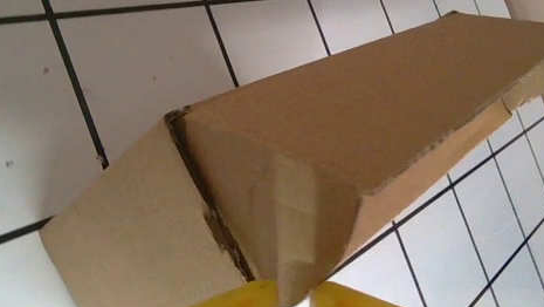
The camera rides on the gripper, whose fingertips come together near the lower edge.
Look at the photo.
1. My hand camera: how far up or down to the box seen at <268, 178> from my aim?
up 0.9 in
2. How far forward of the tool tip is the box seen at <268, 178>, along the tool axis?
about 0.4 in
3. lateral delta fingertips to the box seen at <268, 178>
left 0.2 in
